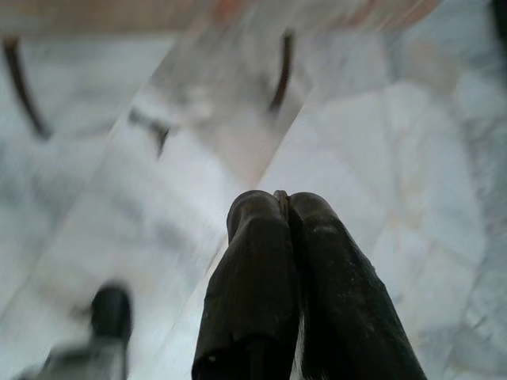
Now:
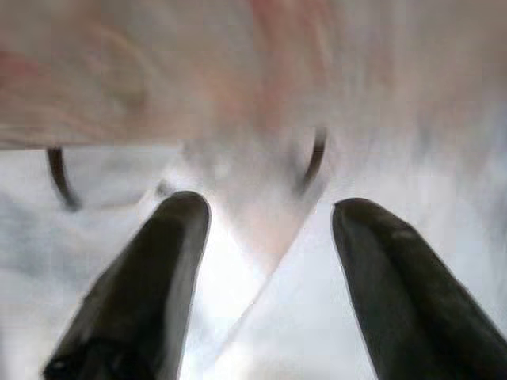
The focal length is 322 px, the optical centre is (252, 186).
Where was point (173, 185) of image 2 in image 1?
[146, 112]
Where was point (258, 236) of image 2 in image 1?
[235, 158]
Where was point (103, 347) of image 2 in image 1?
on the gripper
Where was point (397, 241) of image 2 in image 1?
on the gripper
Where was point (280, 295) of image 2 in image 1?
hidden
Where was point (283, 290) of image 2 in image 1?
hidden
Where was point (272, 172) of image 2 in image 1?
[245, 95]
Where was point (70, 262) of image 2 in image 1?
[46, 189]
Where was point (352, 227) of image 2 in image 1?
on the gripper
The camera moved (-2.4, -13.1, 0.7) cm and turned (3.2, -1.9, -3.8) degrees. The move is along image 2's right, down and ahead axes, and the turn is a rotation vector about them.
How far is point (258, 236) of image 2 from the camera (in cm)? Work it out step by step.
In image 1: (235, 158)
Lens distortion: small
Corrected for the turn = (235, 158) rotated by (-3.2, 1.9, 3.8) degrees = (247, 175)
Disparity in y = 175 - 236 = -61 px
Pixels from centre = 175 - 186 = -11 px
Depth = (focal length * move down - pixels from centre * move ahead) / disparity = (322 * (-13.1) - (-11) * 0.7) / (-61) = (-4218.2 - (-7.7)) / (-61) = -4210.5 / (-61) = 69.0 cm
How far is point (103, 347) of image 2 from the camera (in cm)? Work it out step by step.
In image 1: it moves with the camera, so can't triangulate
Depth ≈ 6.0 cm
